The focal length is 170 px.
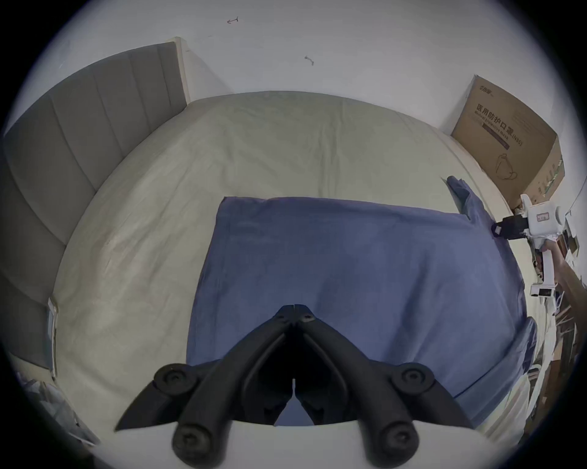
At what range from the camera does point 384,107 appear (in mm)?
622

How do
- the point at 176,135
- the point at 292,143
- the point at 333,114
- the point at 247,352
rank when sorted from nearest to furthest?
the point at 247,352, the point at 292,143, the point at 176,135, the point at 333,114

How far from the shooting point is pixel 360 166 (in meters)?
0.277

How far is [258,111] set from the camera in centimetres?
42.1

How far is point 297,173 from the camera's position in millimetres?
252

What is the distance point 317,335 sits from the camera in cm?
7.2

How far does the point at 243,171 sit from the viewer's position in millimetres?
250

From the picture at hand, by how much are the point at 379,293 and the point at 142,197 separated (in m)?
0.374

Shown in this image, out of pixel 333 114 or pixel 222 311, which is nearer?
pixel 222 311

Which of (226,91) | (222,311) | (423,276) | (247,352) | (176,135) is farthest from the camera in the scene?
(226,91)

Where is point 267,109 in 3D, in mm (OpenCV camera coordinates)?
(-78, -381, 432)

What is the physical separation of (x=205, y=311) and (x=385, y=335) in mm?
174

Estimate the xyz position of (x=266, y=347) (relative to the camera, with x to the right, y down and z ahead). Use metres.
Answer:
(-0.012, 0.050, 0.067)

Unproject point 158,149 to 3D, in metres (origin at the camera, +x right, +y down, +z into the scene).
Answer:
(-0.336, -0.215, 0.312)

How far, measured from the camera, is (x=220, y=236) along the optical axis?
0.186 meters

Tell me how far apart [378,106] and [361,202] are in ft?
2.538

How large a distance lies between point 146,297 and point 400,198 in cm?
37.3

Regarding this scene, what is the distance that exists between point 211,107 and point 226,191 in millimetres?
528

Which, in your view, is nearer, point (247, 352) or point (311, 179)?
point (247, 352)

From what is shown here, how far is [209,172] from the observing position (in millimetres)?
249

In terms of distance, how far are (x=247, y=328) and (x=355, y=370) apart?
0.370ft

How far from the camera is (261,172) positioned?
251mm

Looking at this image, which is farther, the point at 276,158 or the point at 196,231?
the point at 276,158
